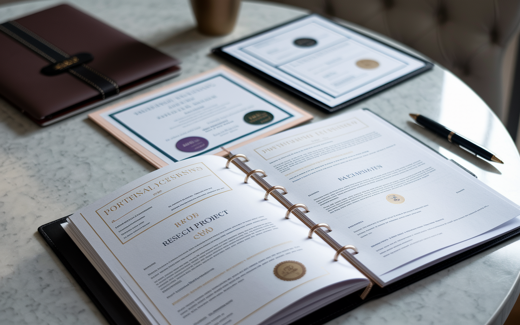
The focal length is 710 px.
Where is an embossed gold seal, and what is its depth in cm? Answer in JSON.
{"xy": [289, 270], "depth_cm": 64.5}
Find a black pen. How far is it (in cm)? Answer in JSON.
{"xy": [455, 137], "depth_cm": 83.0}
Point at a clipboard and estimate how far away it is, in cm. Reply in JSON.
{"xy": [311, 50], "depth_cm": 103.2}
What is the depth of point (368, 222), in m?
0.704
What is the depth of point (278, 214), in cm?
70.3
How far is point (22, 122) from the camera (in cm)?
88.2
